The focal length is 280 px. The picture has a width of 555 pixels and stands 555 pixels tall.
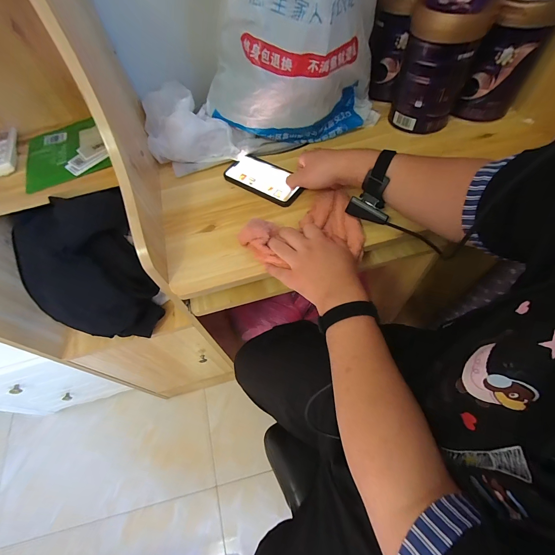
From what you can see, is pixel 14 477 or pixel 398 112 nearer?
pixel 398 112

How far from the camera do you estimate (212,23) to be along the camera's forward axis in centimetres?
58.4

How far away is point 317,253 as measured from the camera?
0.42m

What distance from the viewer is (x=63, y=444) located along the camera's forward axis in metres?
1.08

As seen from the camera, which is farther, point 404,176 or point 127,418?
point 127,418

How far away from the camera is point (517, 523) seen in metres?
0.20

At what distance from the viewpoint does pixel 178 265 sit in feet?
1.66

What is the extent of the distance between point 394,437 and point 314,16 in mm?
549

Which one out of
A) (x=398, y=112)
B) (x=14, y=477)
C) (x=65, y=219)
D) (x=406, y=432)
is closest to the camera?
(x=406, y=432)

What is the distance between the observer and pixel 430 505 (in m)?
0.22

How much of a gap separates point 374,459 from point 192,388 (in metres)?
0.94

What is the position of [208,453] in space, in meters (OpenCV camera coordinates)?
(-0.263, 0.668, 1.012)

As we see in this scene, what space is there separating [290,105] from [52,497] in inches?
56.73

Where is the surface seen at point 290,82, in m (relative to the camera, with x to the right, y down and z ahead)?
(0.021, -0.326, 0.502)

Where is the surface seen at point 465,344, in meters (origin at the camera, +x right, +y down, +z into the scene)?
(0.200, 0.074, 0.299)

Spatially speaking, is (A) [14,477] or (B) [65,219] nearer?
(B) [65,219]

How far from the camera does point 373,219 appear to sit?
485 mm

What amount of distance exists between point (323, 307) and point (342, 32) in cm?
44.4

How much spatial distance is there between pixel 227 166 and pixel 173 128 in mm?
124

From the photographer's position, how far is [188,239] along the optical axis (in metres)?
0.54

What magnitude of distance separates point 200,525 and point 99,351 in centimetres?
69.5

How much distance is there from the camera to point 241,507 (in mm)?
874

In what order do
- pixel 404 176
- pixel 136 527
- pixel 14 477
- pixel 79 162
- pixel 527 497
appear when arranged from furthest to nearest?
pixel 14 477 → pixel 136 527 → pixel 79 162 → pixel 404 176 → pixel 527 497
